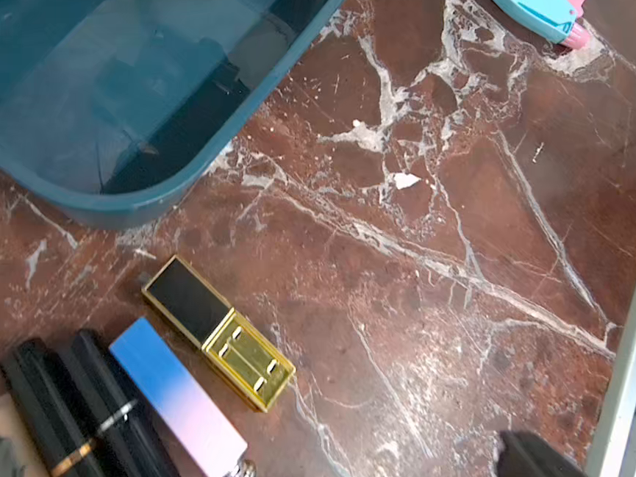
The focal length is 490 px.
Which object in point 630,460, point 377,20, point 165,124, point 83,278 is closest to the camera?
point 83,278

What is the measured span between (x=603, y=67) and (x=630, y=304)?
0.17 metres

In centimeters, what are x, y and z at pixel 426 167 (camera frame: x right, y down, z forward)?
(6.4, -4.3, 31.0)

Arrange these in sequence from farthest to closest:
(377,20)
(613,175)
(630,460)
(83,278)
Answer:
(613,175) > (377,20) > (630,460) > (83,278)

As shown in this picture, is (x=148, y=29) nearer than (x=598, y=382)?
Yes

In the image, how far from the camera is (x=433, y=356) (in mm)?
277

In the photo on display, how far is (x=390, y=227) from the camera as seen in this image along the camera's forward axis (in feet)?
0.95

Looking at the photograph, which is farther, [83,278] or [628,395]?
[628,395]

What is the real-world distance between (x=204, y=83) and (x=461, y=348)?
0.20 metres

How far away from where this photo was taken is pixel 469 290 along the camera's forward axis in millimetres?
295

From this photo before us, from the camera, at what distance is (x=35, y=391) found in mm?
197

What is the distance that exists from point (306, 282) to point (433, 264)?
0.08m

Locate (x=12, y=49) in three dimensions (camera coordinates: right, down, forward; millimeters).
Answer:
(-167, -97, 241)

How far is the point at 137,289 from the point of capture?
23.7cm

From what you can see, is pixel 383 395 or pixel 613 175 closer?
pixel 383 395

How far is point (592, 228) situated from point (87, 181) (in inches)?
11.91

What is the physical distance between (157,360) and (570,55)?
1.148 feet

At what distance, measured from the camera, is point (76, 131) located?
243 mm

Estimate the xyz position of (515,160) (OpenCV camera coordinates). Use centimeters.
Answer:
(12.3, -4.9, 33.3)

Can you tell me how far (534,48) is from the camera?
1.212 feet

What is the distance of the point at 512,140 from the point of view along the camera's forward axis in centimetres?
33.7

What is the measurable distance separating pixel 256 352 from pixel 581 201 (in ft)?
0.77

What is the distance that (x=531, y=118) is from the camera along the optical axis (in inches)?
13.71
